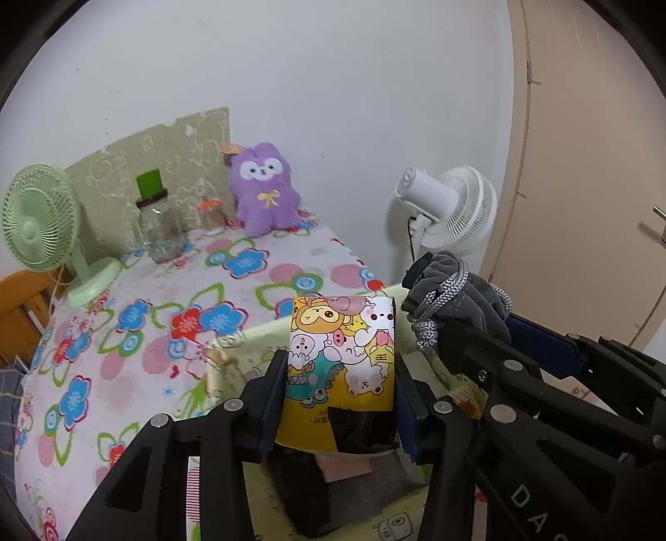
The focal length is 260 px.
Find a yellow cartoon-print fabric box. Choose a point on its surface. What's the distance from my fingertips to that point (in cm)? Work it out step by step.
Where the fingertips would meet: pixel (335, 358), depth ≈ 13.1 cm
Yellow cartoon-print fabric box: pixel (343, 338), depth ≈ 10.9 cm
Ahead = object depth − fingertip depth = 10.9 − 13.1 = -2.2 cm
Right of the fingertips ≈ 0.4 cm
Down from the fingertips ≈ -1.4 cm
Distance = √(ahead² + right² + down²) = √((-2.2)² + 0.4² + (-1.4)²) = 2.6 cm
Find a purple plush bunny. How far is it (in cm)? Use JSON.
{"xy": [260, 183], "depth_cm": 46.9}
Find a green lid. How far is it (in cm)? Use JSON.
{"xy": [149, 183], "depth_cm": 35.2}
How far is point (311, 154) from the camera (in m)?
0.586
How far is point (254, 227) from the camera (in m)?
0.481
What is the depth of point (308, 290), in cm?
36.1
